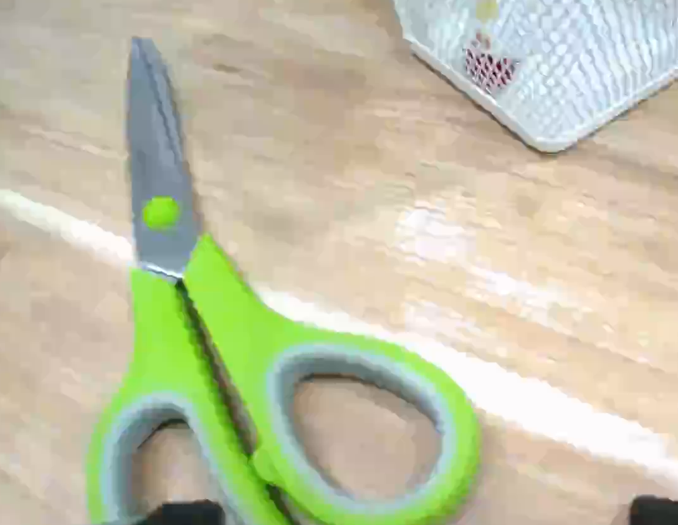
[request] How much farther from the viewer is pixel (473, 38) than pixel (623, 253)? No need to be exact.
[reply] 0.02 m.
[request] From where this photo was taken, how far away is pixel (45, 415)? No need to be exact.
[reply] 0.15 m.
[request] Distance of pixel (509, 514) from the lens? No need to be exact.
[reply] 0.11 m.
